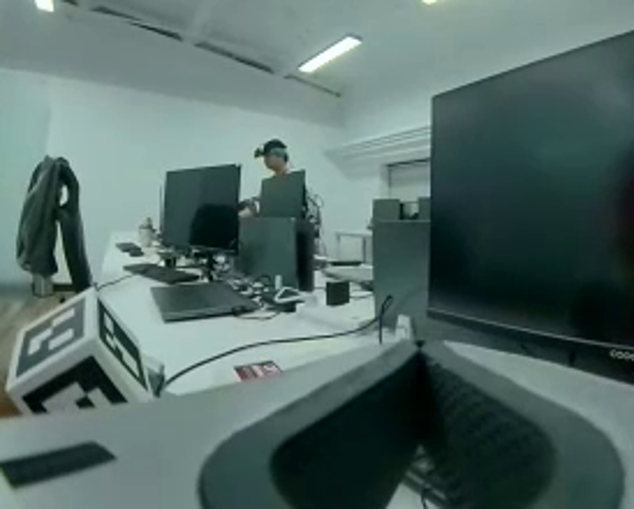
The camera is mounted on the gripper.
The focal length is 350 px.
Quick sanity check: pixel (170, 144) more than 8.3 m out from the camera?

No

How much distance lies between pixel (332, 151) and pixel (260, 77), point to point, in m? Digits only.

1.70

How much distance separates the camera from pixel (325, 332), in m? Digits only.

0.85

